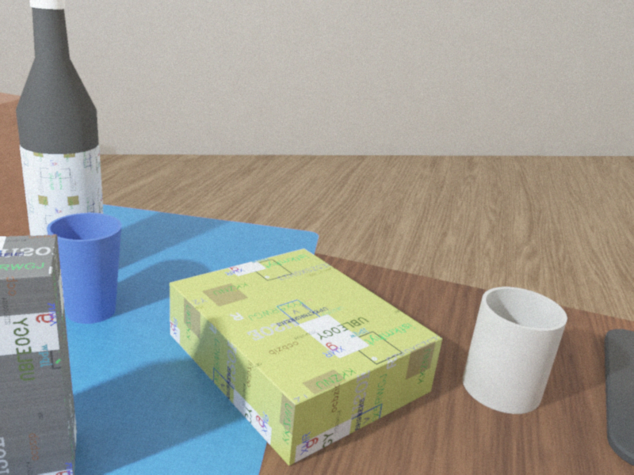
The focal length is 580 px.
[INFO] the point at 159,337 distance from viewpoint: 0.572 metres
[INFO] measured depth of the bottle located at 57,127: 0.570 metres
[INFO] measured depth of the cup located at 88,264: 0.548 metres
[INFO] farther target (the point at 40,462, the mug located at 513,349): the mug located at 513,349
